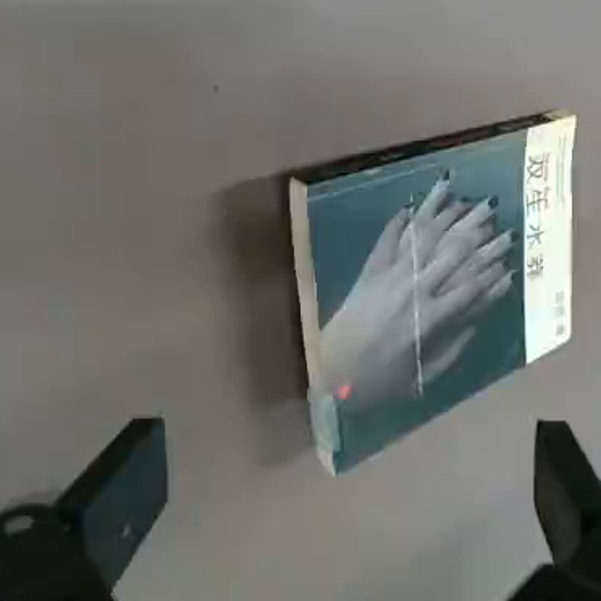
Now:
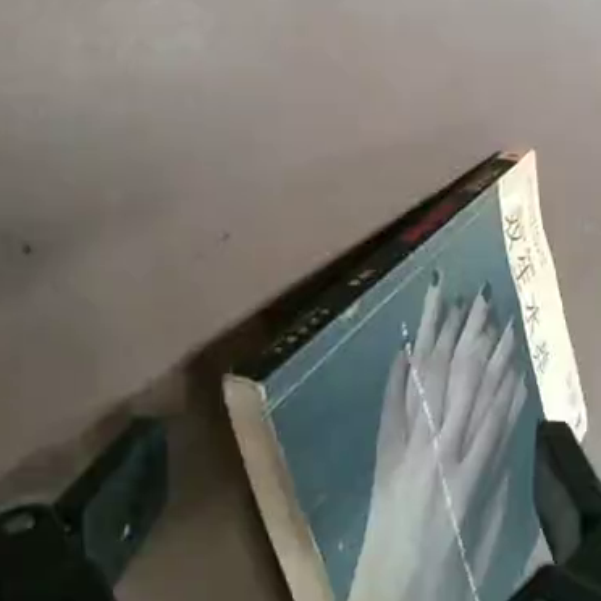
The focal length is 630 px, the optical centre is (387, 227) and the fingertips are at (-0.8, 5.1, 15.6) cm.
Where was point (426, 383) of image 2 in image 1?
[419, 237]
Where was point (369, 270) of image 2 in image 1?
[398, 154]
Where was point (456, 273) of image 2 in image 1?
[468, 179]
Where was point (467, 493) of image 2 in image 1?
[434, 320]
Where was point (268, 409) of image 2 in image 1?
[306, 201]
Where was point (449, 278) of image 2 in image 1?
[460, 180]
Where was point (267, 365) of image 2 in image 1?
[312, 180]
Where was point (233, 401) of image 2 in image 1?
[291, 193]
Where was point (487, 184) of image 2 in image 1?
[517, 128]
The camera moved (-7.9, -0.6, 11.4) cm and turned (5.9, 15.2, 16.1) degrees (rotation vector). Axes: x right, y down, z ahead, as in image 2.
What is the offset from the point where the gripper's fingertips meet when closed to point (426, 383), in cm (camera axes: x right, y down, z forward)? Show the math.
Match in image 1: (419, 237)
Lens distortion: small
Without the rotation = (419, 237) rotated by (-5.9, -15.2, -16.1) degrees = (262, 317)
Parallax in x = 262 - 426 = -164 px
Pixels from centre = 262 - 387 = -125 px
Depth = (focal length × move right - pixels from centre × move ahead) / parallax = (630 × (-7.9) - (-125) × 11.4) / (-164) = (-4977 - (-1425)) / (-164) = -3552 / (-164) = 21.7 cm
Right of the camera = (x - centre x) × depth / focal length = (426 - 387) × 21.7 / 630 = 1.3 cm
Down from the camera = (y - centre y) × depth / focal length = (383 - 227) × 21.7 / 630 = 5.4 cm
Offset = (right, down, depth) - fingertips = (1.3, 5.4, 21.7) - (-0.8, 5.1, 15.6) = (2.1, 0.3, 6.1) cm
Between the fingers? no
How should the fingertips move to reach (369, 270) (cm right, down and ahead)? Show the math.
Match in image 1: (398, 154)
Lens distortion: small
Without the rotation = (398, 154) rotated by (-5.9, -15.2, -16.1) degrees = (218, 241)
Parallax in x = 218 - 369 = -151 px
Pixels from centre = 218 - 387 = -169 px
Depth = (focal length × move right - pixels from centre × move ahead) / parallax = (630 × (-7.9) - (-169) × 11.4) / (-151) = (-4977 - (-1926.6)) / (-151) = -3050.4 / (-151) = 20.2 cm
Right of the camera = (x - centre x) × depth / focal length = (369 - 387) × 20.2 / 630 = -0.6 cm
Down from the camera = (y - centre y) × depth / focal length = (270 - 227) × 20.2 / 630 = 1.4 cm
Offset = (right, down, depth) - fingertips = (-0.6, 1.4, 20.2) - (-0.8, 5.1, 15.6) = (0.2, -3.7, 4.6) cm
Between the fingers? no
